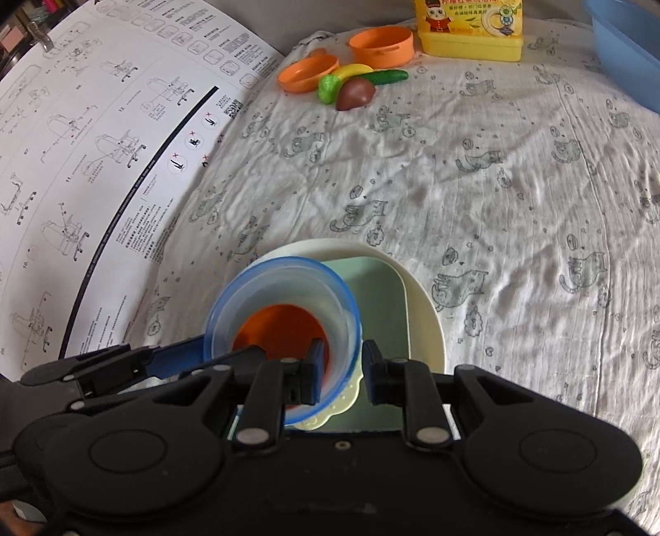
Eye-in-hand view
Query: Compute the depth of the cream round plate @ x=421, y=301 in camera coordinates. (in centimetres) A rough figure will do.
Result: That's 19cm.
Query: What is the distance between the camera and the spot at x=596, y=248 (centimetres)? A rough figure will do.
Result: It's about 18cm away.
Query: In this picture, how far from the camera is the spot at x=362, y=50 (centimetres)? A rough figure will do.
Result: Around 33cm.
Query: Tell me how far into the scene the spot at x=278, y=302 sits, measured from the camera. (in centimetres) A rough figure will do.
Result: Looks like 17cm.
Query: is the spot at x=114, y=280 nearer to camera compared to the spot at x=357, y=264
Answer yes or no.
Result: No
Query: Can you tell how far the spot at x=376, y=91 is from the camera (centimetres)? A rough figure will do.
Result: 33cm, roughly.
